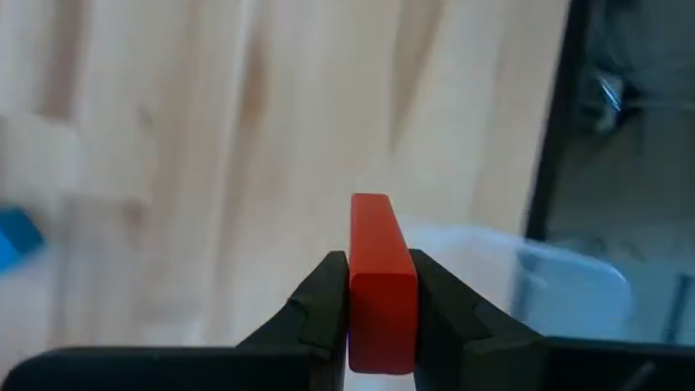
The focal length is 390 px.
### Tell me whether the spot at [392, 108] is closer to the camera than the spot at [111, 144].
1) Yes
2) No
2)

### Tell me whether the spot at [413, 235] is closer to the camera than the spot at [173, 226].
1) Yes
2) No
2)

### Tell me whether the spot at [321, 11] is closer to the camera than the spot at [544, 79].
1) Yes
2) No
1)

### distance the spot at [321, 11] and the spot at [544, 79]
1) 34.2 cm
2) 17.6 cm
2)

### The spot at [270, 210] is how far from the spot at [111, 144]?
1) 10.1 cm
2) 2.3 cm
3) 21.1 cm
4) 4.8 cm
1)

### Estimate depth: the spot at [270, 210].
1) 25.3 cm
2) 37.3 cm
1)

